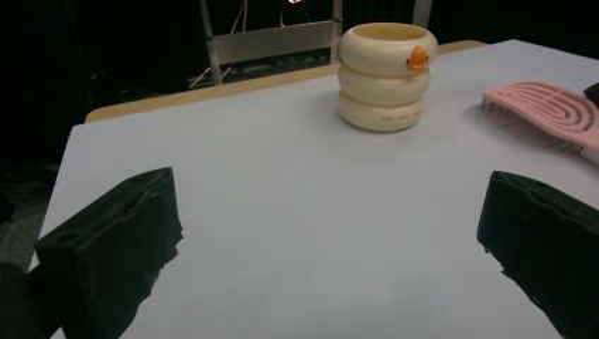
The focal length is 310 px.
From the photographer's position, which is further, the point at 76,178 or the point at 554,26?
the point at 554,26

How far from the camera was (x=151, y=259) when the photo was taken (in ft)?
0.24

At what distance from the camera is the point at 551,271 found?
0.07 meters

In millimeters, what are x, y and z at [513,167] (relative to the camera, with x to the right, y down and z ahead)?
(207, -2, 295)

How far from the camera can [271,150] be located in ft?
1.08

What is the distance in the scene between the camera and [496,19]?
119.3 centimetres

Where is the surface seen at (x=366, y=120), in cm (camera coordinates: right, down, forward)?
(7.5, -5.5, 34.1)

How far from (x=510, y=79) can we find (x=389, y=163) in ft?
1.02

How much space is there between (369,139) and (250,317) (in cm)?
22.6

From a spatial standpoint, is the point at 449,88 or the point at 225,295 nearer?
the point at 225,295

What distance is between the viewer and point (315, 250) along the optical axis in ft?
0.73

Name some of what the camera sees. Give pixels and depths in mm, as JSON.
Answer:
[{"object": "cup", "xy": [386, 67], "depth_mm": 301}, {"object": "hairbrush", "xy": [544, 105], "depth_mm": 327}]

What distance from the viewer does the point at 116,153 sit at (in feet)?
1.09

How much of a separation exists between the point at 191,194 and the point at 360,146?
0.18 metres

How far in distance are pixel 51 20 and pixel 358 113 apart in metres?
1.23

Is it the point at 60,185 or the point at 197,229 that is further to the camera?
the point at 60,185

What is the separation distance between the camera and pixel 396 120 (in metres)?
0.34

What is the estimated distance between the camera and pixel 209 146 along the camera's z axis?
1.115 ft
